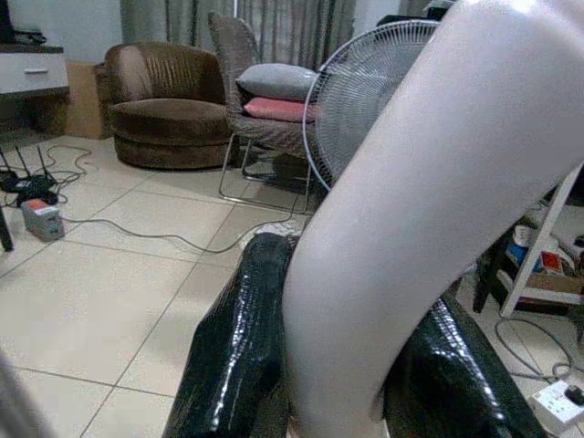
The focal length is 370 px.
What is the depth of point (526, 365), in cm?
94.7
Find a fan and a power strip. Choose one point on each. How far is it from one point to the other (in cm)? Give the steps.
Fan: pixel (358, 81), depth ≈ 78.6 cm
Power strip: pixel (557, 411), depth ≈ 80.0 cm
Gap across the image ≈ 83.3 cm
Depth gap = 80.0 - 78.6 = 1.4 cm
Distance = √(gap across the image² + depth gap²) = √(83.3² + 1.4²) = 83.3 cm
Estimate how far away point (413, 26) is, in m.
0.75
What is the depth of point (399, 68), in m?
0.76
